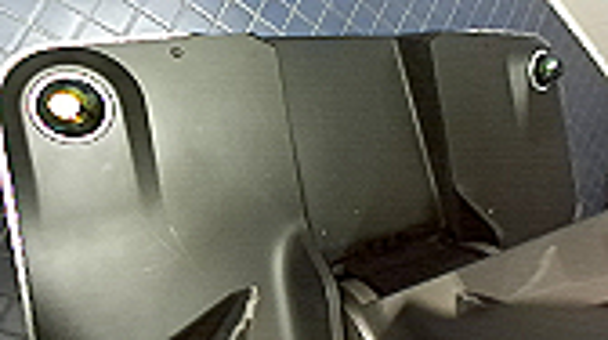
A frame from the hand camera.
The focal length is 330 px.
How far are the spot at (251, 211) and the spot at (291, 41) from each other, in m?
about 0.204 m

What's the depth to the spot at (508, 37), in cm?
about 42.6 cm

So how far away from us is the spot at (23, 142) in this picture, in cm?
about 23.3 cm

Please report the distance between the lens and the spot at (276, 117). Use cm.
about 30.7 cm

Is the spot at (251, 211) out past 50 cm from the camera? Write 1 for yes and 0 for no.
0

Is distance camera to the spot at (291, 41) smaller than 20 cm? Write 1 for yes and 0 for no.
0

